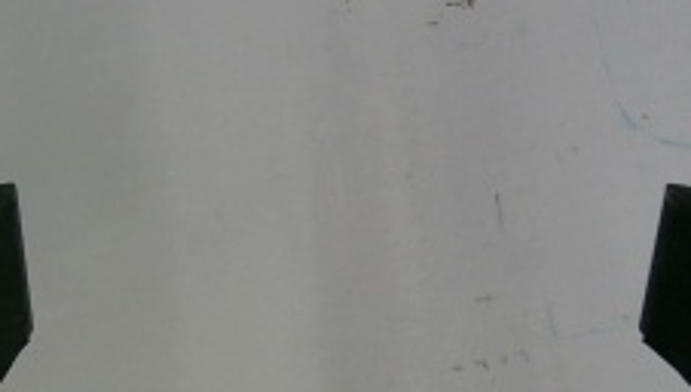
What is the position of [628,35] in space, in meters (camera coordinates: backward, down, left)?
(-0.321, -0.075, -0.130)

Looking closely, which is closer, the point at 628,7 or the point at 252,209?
the point at 252,209

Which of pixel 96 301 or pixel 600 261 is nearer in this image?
pixel 96 301

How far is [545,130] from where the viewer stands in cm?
31.2

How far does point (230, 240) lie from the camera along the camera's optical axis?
0.292m

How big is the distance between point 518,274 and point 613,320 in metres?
0.045

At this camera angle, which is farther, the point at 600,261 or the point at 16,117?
the point at 600,261

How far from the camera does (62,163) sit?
287 mm

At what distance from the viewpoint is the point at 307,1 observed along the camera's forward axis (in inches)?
12.07

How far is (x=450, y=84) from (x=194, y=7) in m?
0.124

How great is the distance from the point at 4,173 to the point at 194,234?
9.0 cm

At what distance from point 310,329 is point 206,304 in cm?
4.6

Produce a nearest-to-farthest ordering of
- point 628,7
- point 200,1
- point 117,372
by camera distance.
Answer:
point 117,372
point 200,1
point 628,7

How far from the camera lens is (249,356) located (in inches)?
11.32

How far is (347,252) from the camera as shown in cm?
29.7

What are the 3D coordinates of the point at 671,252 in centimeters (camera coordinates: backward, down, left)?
(-9.5, 0.8, -4.4)

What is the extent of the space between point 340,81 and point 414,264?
0.291 ft

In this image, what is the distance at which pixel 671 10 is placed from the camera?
0.324m

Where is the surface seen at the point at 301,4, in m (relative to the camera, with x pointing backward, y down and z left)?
(-0.306, -0.089, 0.021)

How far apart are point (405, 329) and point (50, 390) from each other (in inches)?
6.12

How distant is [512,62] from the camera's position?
0.314 m

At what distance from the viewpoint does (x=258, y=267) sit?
0.292m

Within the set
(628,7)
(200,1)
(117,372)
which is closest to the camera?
(117,372)
